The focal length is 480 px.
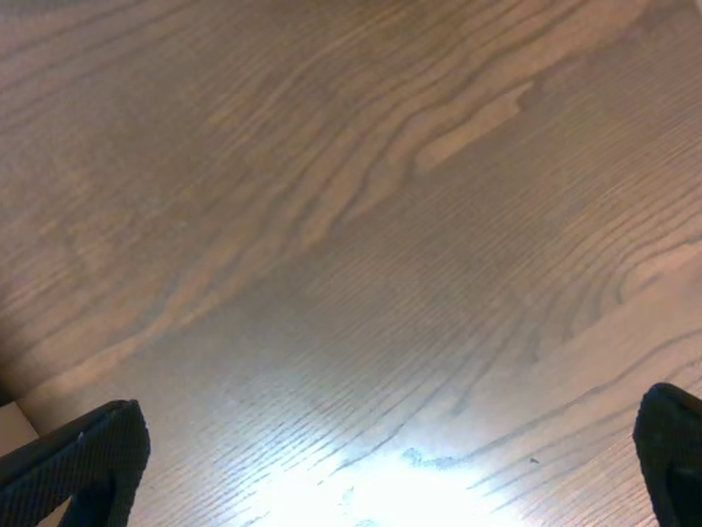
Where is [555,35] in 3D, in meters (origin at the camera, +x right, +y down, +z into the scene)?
(0.167, -0.186, 0.377)

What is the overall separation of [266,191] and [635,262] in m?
0.31

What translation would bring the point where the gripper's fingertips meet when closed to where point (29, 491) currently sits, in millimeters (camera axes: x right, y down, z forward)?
(-46, -5, -32)

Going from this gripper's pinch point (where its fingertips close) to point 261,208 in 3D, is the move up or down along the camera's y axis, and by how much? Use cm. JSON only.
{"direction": "up", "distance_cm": 7.7}

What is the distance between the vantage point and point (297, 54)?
0.37 m

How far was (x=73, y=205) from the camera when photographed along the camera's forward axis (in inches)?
14.55

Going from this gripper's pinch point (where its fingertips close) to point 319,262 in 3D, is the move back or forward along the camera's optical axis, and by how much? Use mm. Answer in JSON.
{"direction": "forward", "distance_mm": 281}

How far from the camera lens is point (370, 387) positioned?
0.38m

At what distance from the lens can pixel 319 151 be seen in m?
0.37

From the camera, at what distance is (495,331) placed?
382 millimetres

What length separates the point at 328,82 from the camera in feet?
1.22

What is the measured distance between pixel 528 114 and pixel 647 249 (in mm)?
151

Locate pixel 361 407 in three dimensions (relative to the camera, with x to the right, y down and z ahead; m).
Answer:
(0.009, 0.115, 0.380)

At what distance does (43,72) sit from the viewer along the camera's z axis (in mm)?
367

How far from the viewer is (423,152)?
37.6 centimetres

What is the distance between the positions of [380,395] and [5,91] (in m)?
0.37

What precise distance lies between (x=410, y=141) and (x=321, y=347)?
178 mm

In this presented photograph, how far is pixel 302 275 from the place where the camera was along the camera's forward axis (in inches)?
14.79

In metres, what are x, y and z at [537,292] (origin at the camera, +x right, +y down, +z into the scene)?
(0.153, 0.023, 0.381)

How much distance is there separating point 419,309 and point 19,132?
1.096 ft

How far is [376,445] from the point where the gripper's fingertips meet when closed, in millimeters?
308

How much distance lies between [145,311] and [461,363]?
0.827ft
